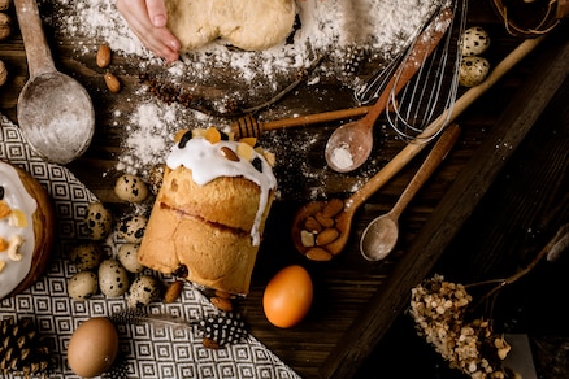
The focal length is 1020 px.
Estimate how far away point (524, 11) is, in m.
0.98
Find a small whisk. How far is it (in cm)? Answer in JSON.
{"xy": [444, 55], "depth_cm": 101.4}
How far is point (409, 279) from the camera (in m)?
0.89
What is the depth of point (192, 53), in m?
1.02
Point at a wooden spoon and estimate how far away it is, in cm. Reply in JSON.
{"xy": [394, 166], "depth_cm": 99.6}
